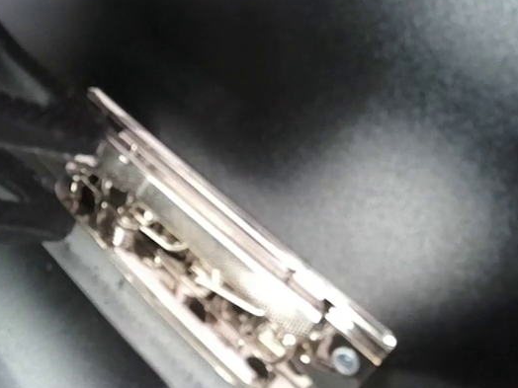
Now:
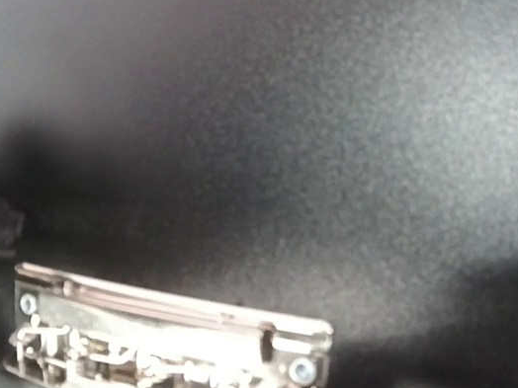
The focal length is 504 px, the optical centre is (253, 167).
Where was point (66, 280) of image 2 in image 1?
[132, 142]
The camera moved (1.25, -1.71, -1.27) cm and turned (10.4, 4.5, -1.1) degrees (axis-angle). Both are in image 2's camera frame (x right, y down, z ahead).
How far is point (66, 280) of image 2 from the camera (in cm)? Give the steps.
In image 1: (132, 142)
Lens distortion: too large to triangulate
Estimated depth: about 14.1 cm
